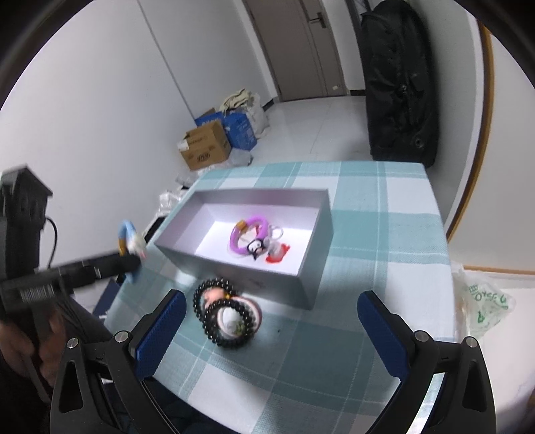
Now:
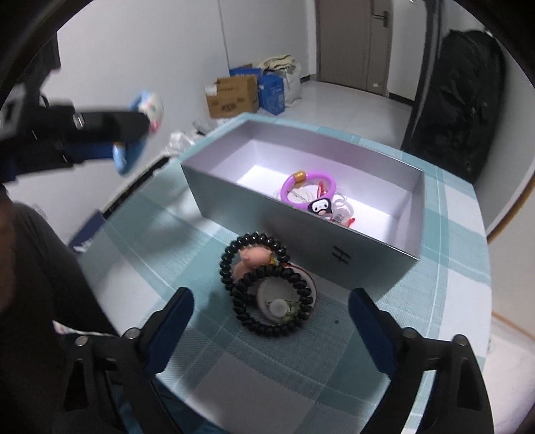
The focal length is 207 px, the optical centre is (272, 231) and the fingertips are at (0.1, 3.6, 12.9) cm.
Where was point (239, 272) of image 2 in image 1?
[204, 308]
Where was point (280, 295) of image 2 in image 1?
[231, 318]
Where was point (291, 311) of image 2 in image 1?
[241, 328]
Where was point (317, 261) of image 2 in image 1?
[253, 289]
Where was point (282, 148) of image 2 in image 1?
[226, 205]
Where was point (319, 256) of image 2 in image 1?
[251, 286]
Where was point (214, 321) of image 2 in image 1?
[198, 344]
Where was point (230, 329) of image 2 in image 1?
[209, 347]
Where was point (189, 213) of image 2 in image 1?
[171, 271]
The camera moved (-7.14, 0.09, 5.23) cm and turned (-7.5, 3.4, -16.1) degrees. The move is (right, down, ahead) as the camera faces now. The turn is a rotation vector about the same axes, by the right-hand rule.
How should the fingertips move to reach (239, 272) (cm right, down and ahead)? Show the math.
Same point in image 1: (204, 308)
Lens distortion: too large to triangulate
Depth: about 14.6 cm
Right of the camera = (x - centre x) * depth / focal length = (239 - 272) * 14.6 / 207 = -2.3 cm
Down from the camera = (y - centre y) * depth / focal length = (272 - 231) * 14.6 / 207 = 2.9 cm
From the fingertips = (right, down, depth) - fingertips = (-2.3, 2.9, 14.6) - (0.1, 3.6, 12.9) = (-2.4, -0.7, 1.7) cm
Between the fingers? no
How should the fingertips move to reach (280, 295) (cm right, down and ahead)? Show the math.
Same point in image 1: (231, 318)
Lens distortion: too large to triangulate
Depth: about 13.1 cm
Right of the camera = (x - centre x) * depth / focal length = (280 - 272) * 13.1 / 207 = 0.5 cm
Down from the camera = (y - centre y) * depth / focal length = (295 - 231) * 13.1 / 207 = 4.1 cm
From the fingertips = (right, down, depth) - fingertips = (0.5, 4.1, 13.1) - (0.1, 3.6, 12.9) = (0.4, 0.5, 0.2) cm
Between the fingers? yes
